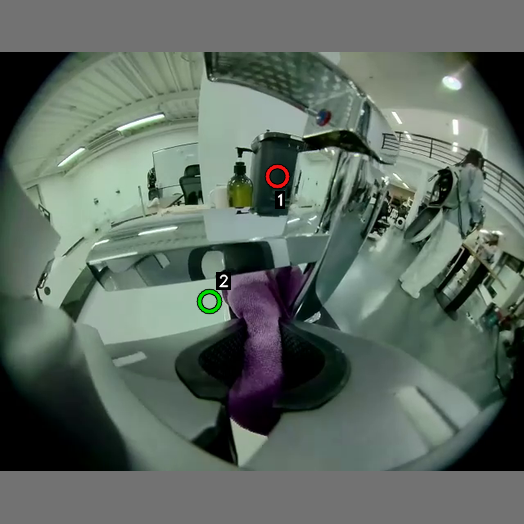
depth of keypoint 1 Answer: About 0.934 meters.
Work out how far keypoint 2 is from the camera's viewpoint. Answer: About 0.164 meters.
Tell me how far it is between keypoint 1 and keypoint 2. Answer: About 1.106 meters.
